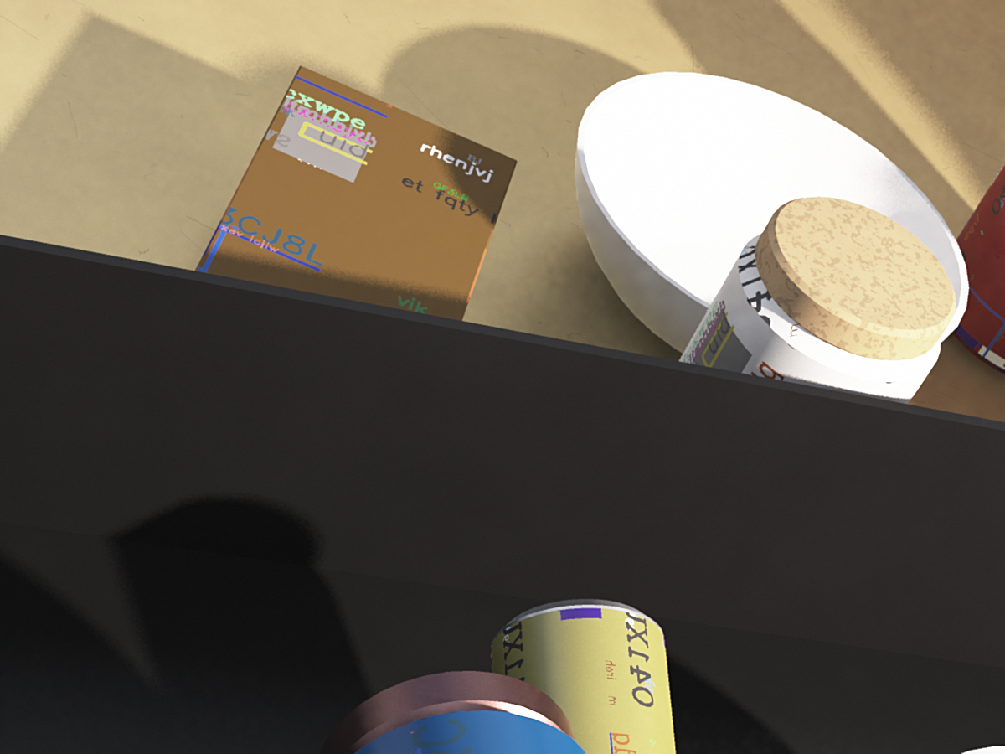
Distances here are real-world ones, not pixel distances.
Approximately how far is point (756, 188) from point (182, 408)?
1.266ft

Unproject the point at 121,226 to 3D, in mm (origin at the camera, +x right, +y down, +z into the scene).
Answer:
(-147, -58, 930)

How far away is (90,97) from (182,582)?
26.2 centimetres

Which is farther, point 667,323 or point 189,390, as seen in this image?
point 667,323

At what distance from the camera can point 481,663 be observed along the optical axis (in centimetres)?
82.8

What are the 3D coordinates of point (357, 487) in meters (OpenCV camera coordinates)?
(-0.049, 0.037, 0.807)

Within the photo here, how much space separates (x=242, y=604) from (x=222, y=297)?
12.1cm

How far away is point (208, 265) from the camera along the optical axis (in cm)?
83.7

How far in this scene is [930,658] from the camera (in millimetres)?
916

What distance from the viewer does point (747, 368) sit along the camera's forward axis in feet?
2.77

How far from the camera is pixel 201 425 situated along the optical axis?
0.78 metres

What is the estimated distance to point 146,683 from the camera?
0.77 m

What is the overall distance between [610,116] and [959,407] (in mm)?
198

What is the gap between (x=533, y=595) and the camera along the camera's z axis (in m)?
0.86

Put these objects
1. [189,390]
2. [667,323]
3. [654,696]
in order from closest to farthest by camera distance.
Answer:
[654,696], [189,390], [667,323]

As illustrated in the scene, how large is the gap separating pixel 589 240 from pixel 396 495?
0.21 meters

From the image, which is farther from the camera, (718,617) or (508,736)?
(718,617)

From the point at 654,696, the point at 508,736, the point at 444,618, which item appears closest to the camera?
the point at 508,736

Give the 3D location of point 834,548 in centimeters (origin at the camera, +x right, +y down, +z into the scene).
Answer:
(11.9, 6.1, 86.4)

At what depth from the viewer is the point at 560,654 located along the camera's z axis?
70.7 cm

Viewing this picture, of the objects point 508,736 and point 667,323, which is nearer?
point 508,736

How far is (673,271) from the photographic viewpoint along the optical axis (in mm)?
1037

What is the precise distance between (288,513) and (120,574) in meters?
0.06
